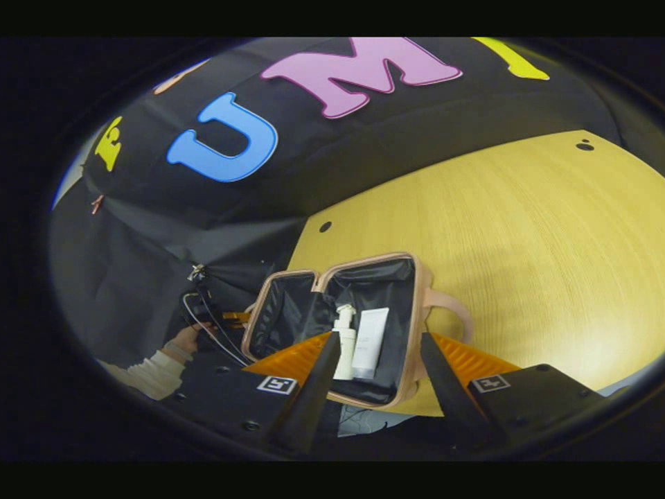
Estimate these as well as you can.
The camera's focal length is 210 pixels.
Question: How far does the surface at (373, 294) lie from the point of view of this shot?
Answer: Around 36.8 cm

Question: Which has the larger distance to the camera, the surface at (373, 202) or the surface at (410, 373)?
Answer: The surface at (373, 202)

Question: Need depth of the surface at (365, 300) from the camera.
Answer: Around 37.2 cm

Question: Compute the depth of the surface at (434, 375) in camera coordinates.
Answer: Around 8.9 cm

